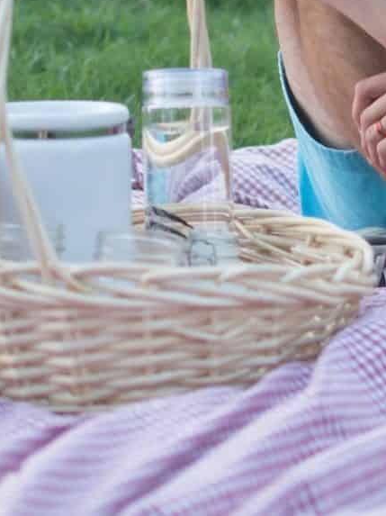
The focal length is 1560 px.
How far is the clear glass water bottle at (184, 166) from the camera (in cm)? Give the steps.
Edge pixels: (183, 68), (193, 265)
Real size: about 29.0 cm
Apparent size = sqrt((193 - 183)^2 + (265 - 68)^2) = 197 px
Depth = focal length * real size / apparent size = 1560 * 29.0 / 197 = 229.6 cm
